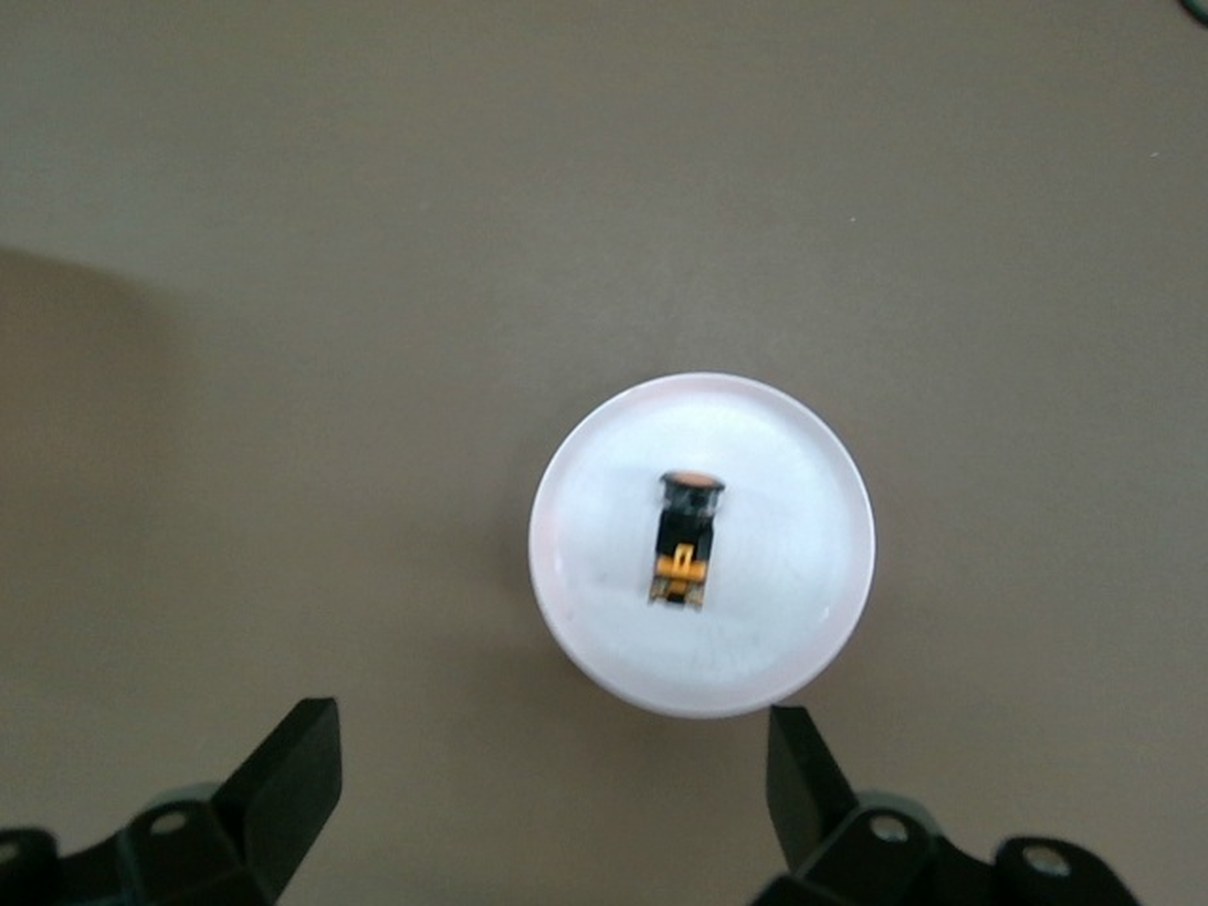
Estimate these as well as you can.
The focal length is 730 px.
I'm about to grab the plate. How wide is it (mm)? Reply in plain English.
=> The plate is roughly 184 millimeters across.
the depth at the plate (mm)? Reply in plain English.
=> The plate has a depth from the camera of 397 millimeters.
